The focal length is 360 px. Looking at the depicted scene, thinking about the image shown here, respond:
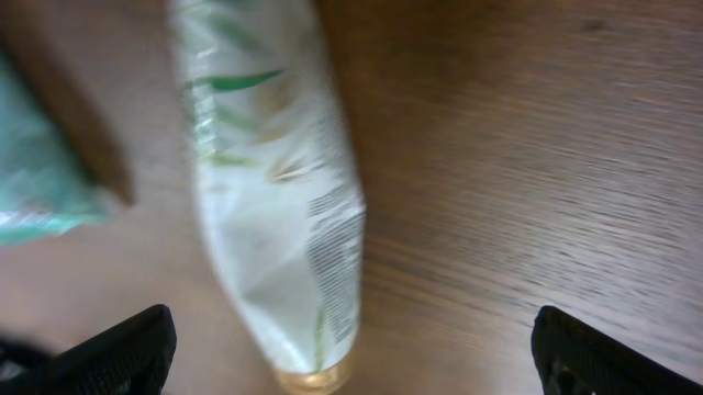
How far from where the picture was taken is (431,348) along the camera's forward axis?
20.1cm

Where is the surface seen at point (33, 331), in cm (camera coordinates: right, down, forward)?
(-37.5, 16.2, 42.1)

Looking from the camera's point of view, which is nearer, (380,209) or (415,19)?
(415,19)

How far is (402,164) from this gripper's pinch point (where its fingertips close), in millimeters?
71

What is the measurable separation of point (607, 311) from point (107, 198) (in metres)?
0.275

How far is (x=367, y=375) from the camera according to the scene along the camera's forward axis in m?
0.238

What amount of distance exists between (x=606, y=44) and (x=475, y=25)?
0.122 ft

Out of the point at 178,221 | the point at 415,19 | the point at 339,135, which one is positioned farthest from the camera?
the point at 178,221

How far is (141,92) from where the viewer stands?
166 mm

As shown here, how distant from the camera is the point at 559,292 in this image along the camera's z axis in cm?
15.3

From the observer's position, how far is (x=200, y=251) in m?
0.221

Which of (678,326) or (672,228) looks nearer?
(672,228)

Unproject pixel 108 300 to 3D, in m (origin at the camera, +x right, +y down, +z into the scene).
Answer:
(-0.208, 0.090, 0.306)

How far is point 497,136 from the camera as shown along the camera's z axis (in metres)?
0.125

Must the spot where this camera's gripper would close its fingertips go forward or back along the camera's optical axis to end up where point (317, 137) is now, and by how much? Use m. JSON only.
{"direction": "forward", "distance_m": 0.031}

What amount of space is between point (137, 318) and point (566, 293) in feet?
0.523

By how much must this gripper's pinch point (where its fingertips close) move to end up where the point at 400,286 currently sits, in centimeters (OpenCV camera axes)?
(2.7, 1.1, 8.7)

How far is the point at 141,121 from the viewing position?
0.175m

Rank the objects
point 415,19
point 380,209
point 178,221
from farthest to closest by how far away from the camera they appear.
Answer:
1. point 178,221
2. point 380,209
3. point 415,19

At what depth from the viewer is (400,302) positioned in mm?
188

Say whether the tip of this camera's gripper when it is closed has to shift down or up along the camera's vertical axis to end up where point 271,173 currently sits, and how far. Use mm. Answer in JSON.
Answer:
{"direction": "up", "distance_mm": 43}

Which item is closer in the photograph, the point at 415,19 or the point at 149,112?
the point at 415,19

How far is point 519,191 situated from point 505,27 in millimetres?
58

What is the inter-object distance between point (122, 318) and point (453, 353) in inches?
11.39

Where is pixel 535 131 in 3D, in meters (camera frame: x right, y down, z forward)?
(0.063, -0.022, 0.120)

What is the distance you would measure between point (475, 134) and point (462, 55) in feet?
0.092

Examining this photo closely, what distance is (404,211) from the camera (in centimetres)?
15.5
